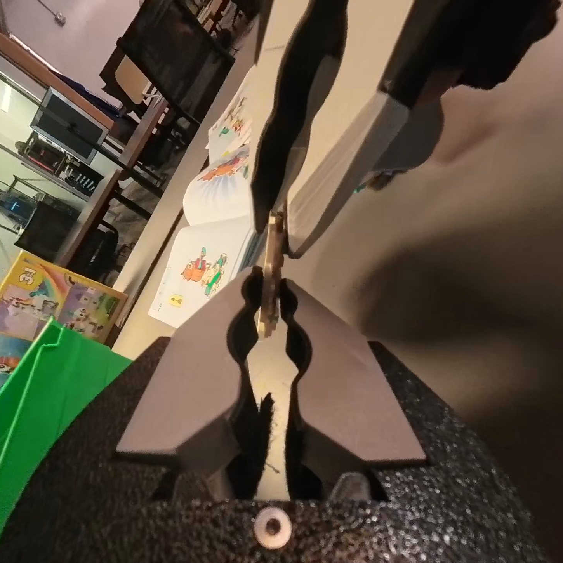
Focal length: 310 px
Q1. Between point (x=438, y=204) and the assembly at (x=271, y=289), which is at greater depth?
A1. point (x=438, y=204)

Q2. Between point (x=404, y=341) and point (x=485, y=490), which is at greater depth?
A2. point (x=404, y=341)

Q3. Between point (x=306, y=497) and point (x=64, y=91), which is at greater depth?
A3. point (x=64, y=91)

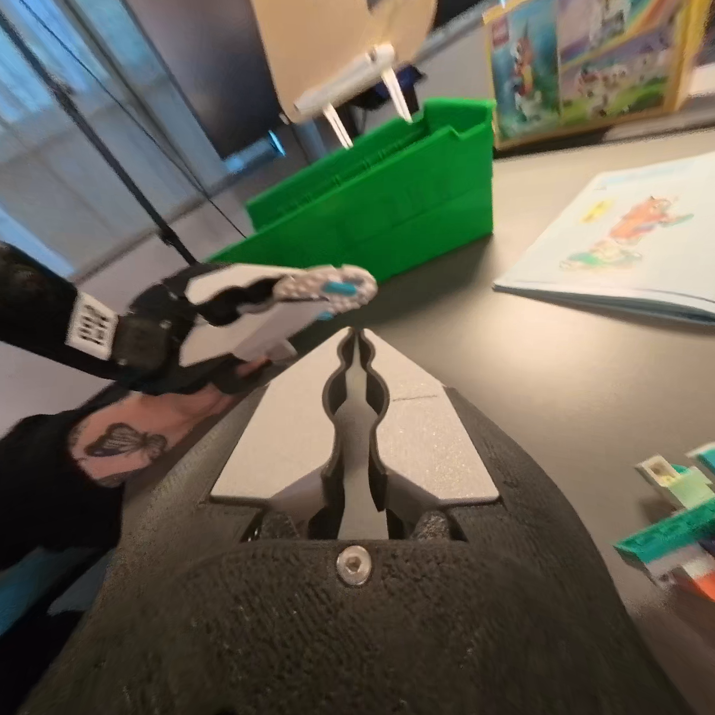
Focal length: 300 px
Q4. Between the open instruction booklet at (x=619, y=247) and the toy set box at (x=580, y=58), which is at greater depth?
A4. toy set box

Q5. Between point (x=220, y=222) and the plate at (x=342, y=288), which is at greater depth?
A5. point (x=220, y=222)

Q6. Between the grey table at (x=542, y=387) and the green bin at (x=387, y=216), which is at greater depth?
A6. green bin

